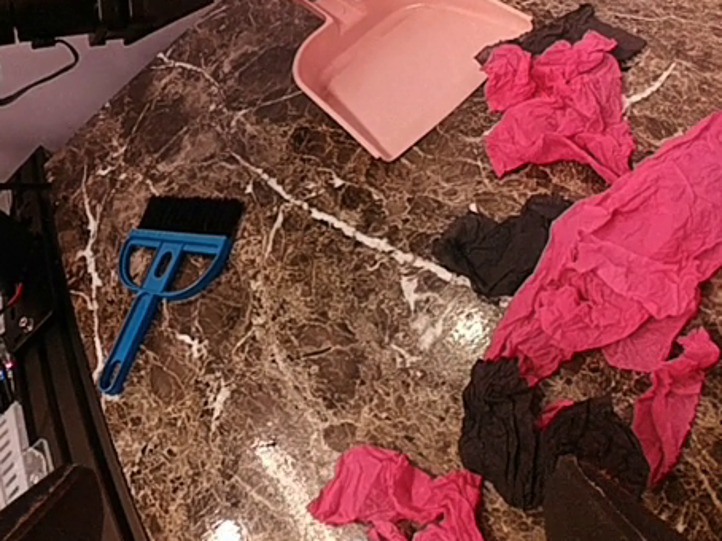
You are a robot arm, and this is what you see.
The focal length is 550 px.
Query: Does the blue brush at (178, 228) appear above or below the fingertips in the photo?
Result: Above
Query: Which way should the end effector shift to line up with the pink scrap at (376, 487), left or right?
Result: Right
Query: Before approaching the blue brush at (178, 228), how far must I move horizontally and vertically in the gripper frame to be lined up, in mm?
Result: 104 mm left; 81 mm down
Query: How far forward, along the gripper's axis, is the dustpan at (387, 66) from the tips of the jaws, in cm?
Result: 33.3 cm
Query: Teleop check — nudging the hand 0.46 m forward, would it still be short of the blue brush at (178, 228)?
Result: No
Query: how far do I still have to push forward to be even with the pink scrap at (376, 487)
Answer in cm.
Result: 8.7 cm
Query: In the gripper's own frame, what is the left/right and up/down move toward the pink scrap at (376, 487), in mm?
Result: 23 mm right; 110 mm down
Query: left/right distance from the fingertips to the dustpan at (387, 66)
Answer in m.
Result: 0.046 m right
